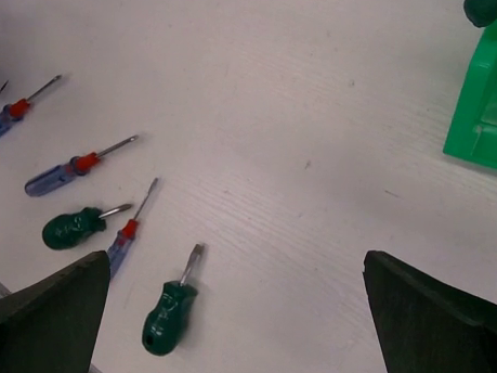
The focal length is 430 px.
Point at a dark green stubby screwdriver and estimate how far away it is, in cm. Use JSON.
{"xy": [166, 322], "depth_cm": 34.2}
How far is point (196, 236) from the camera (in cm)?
35.9
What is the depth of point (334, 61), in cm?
30.5
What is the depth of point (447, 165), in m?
0.27
